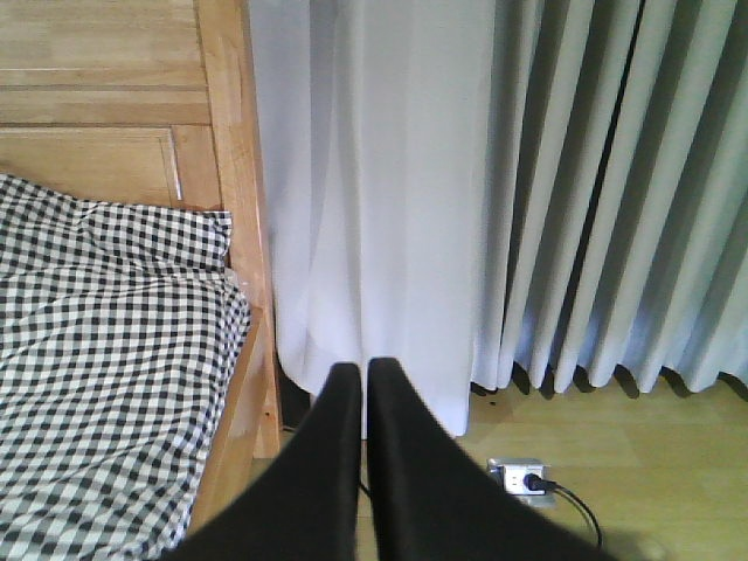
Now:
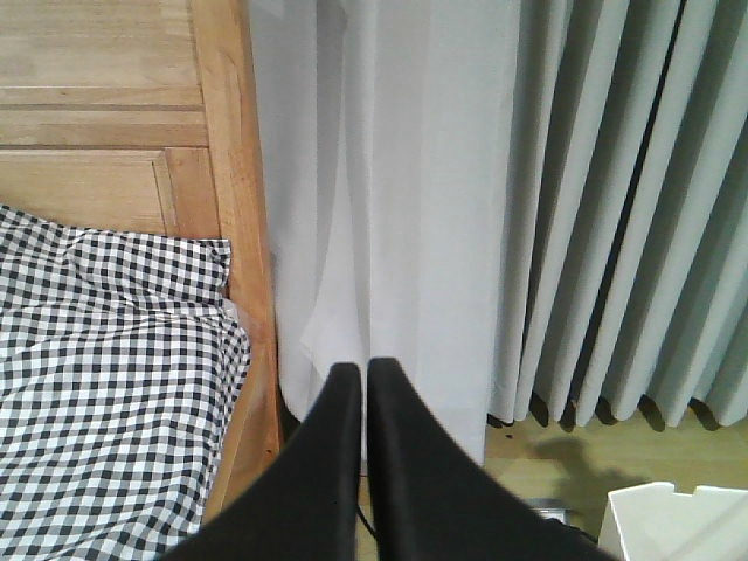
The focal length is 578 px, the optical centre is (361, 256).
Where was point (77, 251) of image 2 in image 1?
[91, 221]
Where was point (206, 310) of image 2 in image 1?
[209, 275]
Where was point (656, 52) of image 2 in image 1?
[623, 37]
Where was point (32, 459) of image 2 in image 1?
[57, 397]
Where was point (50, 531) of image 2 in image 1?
[78, 452]
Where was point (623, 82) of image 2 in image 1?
[594, 66]
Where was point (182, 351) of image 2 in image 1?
[189, 307]
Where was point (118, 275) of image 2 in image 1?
[129, 242]
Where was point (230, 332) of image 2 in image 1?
[232, 296]
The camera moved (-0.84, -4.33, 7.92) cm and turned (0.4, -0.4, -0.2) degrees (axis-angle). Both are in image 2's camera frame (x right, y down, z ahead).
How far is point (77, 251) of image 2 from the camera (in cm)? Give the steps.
Match in image 1: (91, 221)
Lens distortion: small
Corrected for the turn = (91, 221) rotated by (-0.4, 0.4, 0.2) degrees = (96, 224)
Parallax in y = 224 − 251 = -27 px
Pixels from centre = 224 − 256 = -32 px
Depth = (focal length × move down − pixels from centre × move ahead) ÷ parallax = (578 × (-4.33) − (-32) × 7.92) ÷ (-27) = (-2502.74 − (-253.44)) ÷ (-27) = -2249.3 ÷ (-27) = 83.3 cm
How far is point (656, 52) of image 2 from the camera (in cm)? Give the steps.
Match in image 1: (623, 37)
Lens distortion: small
Corrected for the turn = (623, 37) rotated by (-0.4, 0.4, 0.2) degrees = (628, 42)
Parallax in x = 628 − 656 = -28 px
Pixels from centre = 628 − 361 = 267 px
Depth = (focal length × move right − pixels from centre × move ahead) ÷ parallax = (578 × (-0.84) − 267 × 7.92) ÷ (-28) = (-485.52 − 2114.64) ÷ (-28) = -2600.16 ÷ (-28) = 92.9 cm
